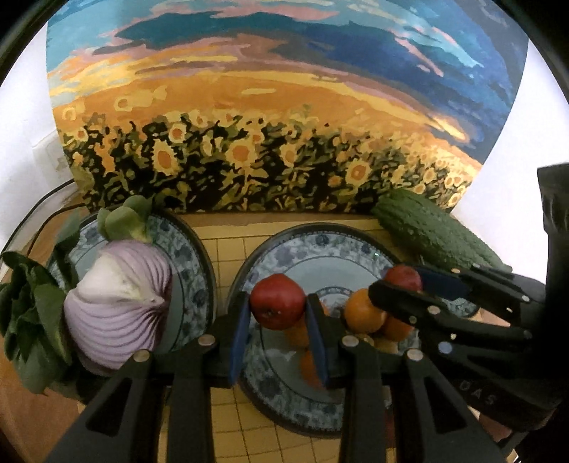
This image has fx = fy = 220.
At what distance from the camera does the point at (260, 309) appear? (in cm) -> Approximately 10.8 cm
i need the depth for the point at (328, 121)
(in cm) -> Approximately 14.6 cm
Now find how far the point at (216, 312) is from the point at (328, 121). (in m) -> Approximately 0.162 m
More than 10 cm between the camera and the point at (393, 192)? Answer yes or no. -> Yes
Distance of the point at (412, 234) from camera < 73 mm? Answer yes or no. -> No
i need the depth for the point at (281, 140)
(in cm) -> Approximately 15.7 cm
